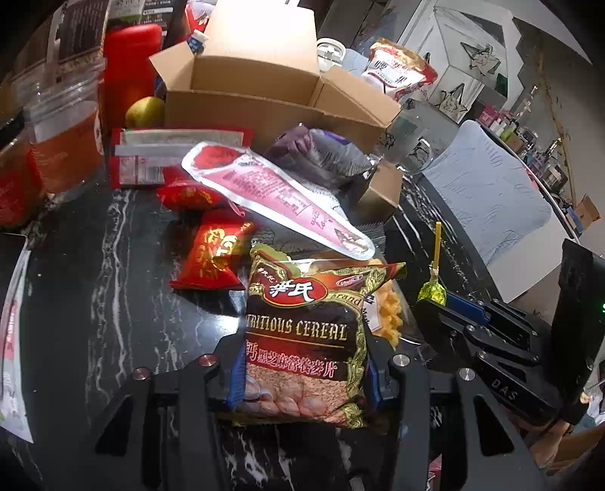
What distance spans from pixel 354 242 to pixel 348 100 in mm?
261

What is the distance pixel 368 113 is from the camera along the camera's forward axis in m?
0.252

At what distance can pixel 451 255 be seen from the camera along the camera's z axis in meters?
0.282

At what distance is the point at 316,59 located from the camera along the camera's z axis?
335mm

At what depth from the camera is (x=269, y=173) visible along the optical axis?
16.6 cm

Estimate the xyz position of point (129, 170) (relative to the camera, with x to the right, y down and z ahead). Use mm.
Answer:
(-157, -78, 159)

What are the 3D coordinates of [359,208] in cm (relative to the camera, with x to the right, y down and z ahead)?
(5.9, -4.7, 22.6)

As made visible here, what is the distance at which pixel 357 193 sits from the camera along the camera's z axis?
22.8 centimetres

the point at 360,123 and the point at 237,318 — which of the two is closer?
the point at 237,318

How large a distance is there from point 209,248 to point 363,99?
28.6cm

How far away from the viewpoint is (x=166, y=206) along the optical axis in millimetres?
141

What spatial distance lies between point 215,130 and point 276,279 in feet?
0.504

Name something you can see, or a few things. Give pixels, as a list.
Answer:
- worktop (95, 272)

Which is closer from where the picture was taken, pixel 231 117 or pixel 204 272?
pixel 204 272

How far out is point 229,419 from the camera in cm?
10.0

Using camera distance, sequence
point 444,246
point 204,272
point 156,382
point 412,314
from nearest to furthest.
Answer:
1. point 156,382
2. point 204,272
3. point 412,314
4. point 444,246

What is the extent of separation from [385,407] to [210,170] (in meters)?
0.172

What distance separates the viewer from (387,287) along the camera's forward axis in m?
0.153
